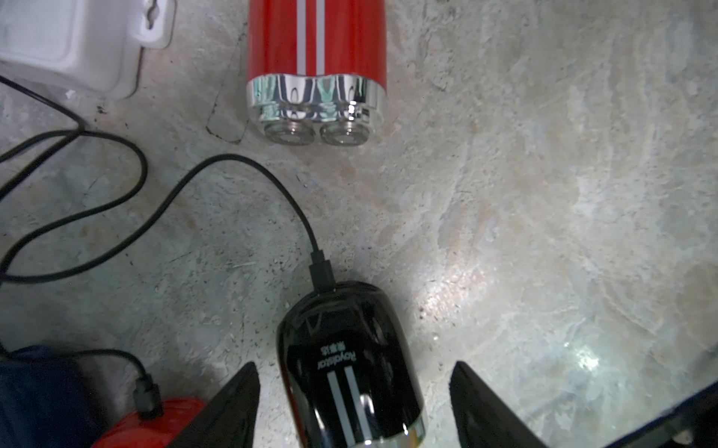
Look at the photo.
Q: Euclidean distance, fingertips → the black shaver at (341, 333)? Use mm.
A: Roughly 14 mm.
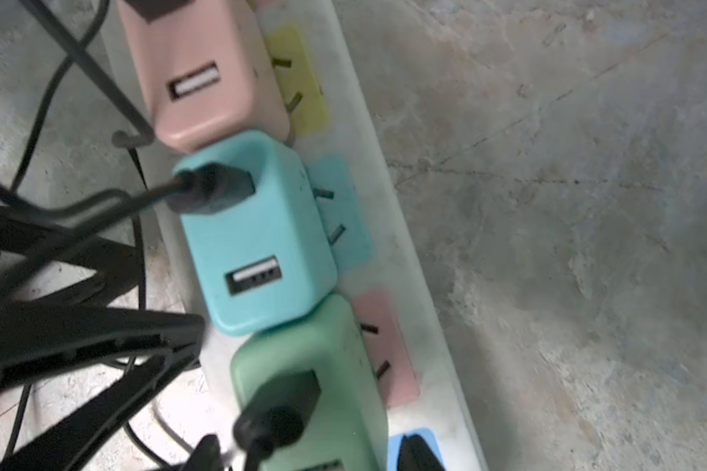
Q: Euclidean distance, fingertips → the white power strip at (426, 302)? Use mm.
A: Roughly 61 mm.
